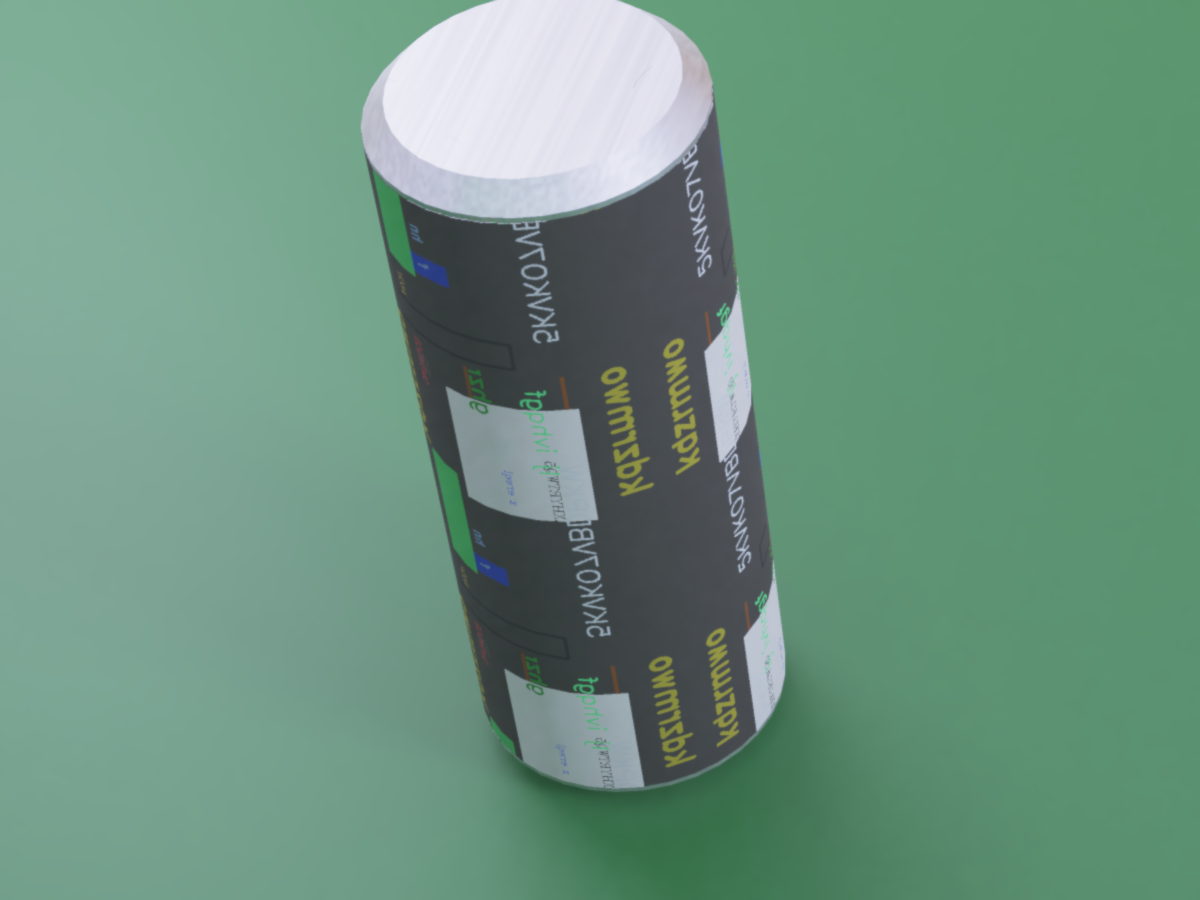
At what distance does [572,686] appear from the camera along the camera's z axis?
57.3 cm

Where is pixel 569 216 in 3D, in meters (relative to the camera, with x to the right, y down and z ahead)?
(-0.004, -0.034, 0.505)

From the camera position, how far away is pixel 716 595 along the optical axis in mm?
567

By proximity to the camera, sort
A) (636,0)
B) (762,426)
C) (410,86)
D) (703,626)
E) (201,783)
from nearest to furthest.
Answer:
(410,86) → (703,626) → (201,783) → (762,426) → (636,0)

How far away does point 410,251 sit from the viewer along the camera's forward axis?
52.1 centimetres

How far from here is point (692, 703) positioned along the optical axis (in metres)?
0.579

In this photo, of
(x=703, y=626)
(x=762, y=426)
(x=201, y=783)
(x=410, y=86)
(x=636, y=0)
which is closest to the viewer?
(x=410, y=86)

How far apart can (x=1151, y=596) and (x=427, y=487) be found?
137 millimetres

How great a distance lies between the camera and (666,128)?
20.10 inches

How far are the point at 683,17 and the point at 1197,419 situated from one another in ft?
0.550

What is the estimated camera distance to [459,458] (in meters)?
0.548

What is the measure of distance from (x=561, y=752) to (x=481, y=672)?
0.77 inches

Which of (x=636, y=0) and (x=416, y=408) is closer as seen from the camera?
(x=416, y=408)

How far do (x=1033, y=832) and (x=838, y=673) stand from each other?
0.163ft

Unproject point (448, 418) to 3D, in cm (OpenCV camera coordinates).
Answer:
(-2.3, -0.5, 54.3)

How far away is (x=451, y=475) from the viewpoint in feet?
1.819

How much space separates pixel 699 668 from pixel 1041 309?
0.440 feet

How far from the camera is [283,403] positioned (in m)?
0.679

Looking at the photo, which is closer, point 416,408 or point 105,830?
point 105,830

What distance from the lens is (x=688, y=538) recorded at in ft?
1.821

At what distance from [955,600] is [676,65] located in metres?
0.139

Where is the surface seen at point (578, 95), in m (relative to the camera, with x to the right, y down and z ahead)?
(-0.003, -0.052, 0.517)

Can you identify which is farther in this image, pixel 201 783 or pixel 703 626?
pixel 201 783
